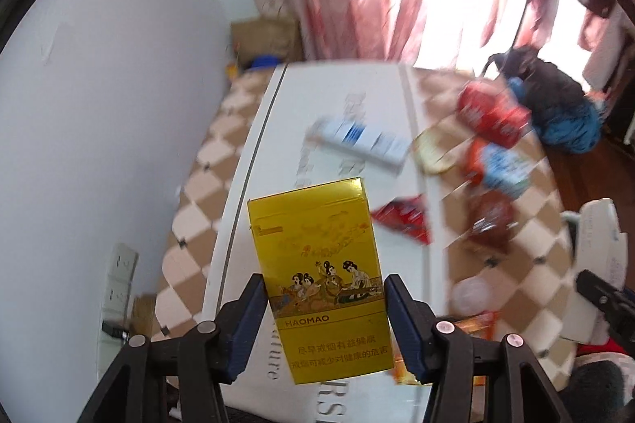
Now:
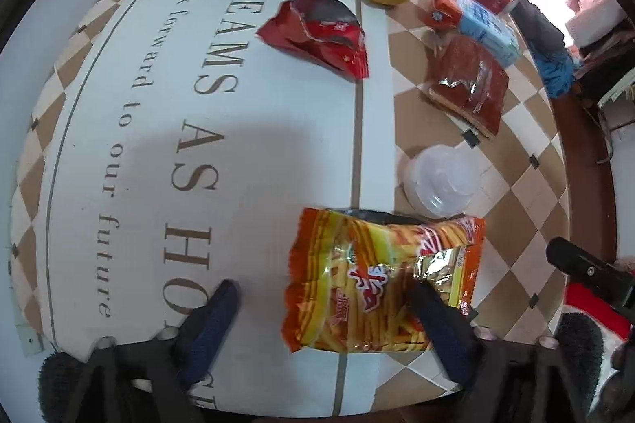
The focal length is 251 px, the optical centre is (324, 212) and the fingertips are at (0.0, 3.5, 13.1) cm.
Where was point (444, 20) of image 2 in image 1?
[474, 177]
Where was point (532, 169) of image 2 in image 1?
[537, 267]
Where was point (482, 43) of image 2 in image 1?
[499, 188]
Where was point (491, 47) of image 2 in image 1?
[505, 189]
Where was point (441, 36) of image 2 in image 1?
[473, 189]
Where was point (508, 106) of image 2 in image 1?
[519, 227]
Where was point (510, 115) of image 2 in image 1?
[520, 235]
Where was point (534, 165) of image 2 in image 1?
[538, 264]
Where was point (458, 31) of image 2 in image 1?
[483, 183]
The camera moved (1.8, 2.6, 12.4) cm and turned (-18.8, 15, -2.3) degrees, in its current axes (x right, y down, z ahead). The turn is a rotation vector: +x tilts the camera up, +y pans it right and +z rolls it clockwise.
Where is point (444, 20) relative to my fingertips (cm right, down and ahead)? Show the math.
Match in image 1: (474, 177)
Lens distortion: too large to triangulate
Depth by eye ~ 13.7 cm
Right of the camera ~ 9.5 cm
Down from the camera ~ -15.3 cm
Offset = (right, down, depth) - fingertips = (9.5, -15.3, 13.7) - (0.0, 3.5, 13.1) = (9.5, -18.8, 0.6) cm
Would closing now pinch that exact spot? no
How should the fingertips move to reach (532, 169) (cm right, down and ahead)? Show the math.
Match in image 1: (537, 267)
Lens distortion: too large to triangulate
Depth by eye ~ 13.8 cm
Right of the camera ~ 15.8 cm
Down from the camera ~ -3.2 cm
Offset = (right, down, depth) - fingertips = (15.8, -3.2, 13.8) - (0.0, 3.5, 13.1) = (15.8, -6.7, 0.7) cm
Would closing now pinch that exact spot? no
